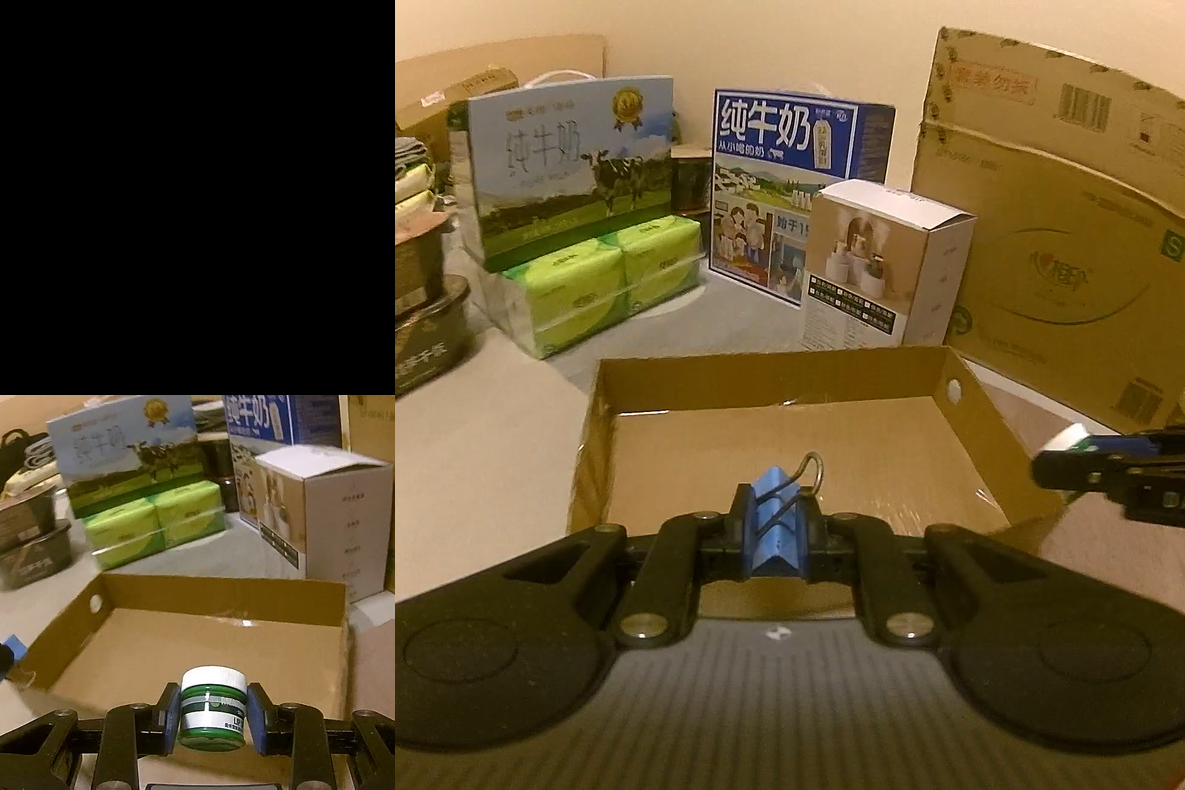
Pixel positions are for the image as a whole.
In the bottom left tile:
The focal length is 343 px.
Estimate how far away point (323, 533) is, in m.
0.357
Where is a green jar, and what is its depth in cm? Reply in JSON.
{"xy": [212, 707], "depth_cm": 11.5}
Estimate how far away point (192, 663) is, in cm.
38.7
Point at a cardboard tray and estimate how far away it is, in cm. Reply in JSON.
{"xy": [223, 590], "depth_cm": 41.6}
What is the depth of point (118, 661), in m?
0.408
